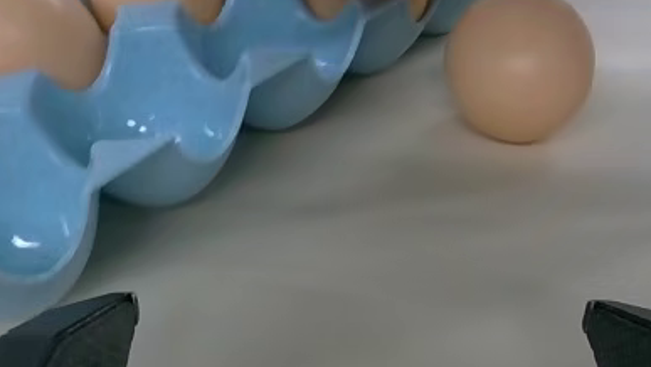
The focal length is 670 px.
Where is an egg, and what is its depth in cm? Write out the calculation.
Position in the image: (520, 63)
Opposite edges: (465, 11), (571, 117)
Span in pixels = √((571 - 465)² + (117 - 11)²) = 150 px
Real span ≈ 4.4 cm
Distance = focal length · real span / span in pixels = 670 · 4.4 / 150 = 19.7 cm
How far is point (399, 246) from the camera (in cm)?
17.2
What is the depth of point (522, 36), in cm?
18.2
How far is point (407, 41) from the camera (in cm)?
21.9
